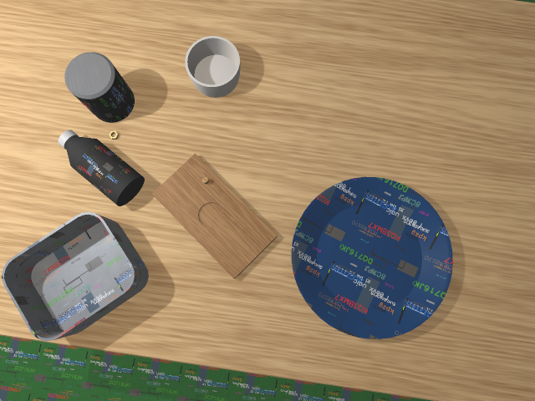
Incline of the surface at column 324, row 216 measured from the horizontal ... 24 degrees
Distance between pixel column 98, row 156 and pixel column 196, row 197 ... 0.161 metres
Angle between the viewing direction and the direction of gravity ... 10 degrees
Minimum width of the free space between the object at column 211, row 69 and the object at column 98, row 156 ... 0.169 metres
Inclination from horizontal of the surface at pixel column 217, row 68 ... 0 degrees
